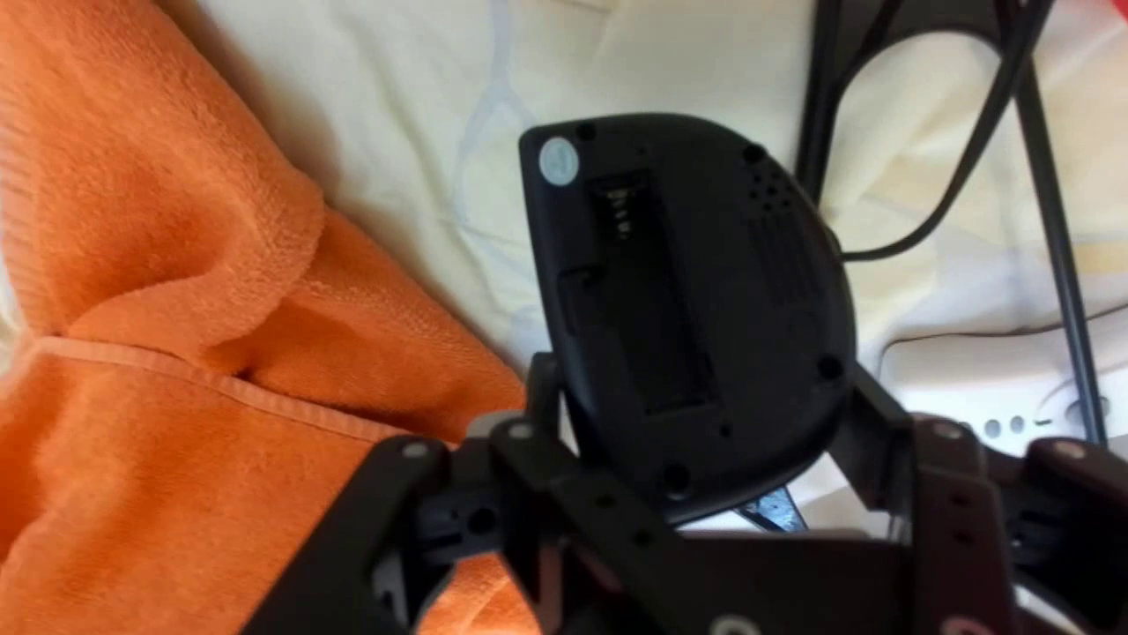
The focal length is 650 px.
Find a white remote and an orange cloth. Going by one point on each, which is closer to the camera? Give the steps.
White remote: at (984, 380), depth ~ 24.1 cm
Orange cloth: at (233, 324), depth ~ 21.6 cm
Comparison: 21.6 < 24.1
Closer to the camera: orange cloth
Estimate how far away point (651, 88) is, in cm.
19.7
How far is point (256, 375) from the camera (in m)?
0.252
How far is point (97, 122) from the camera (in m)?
0.210
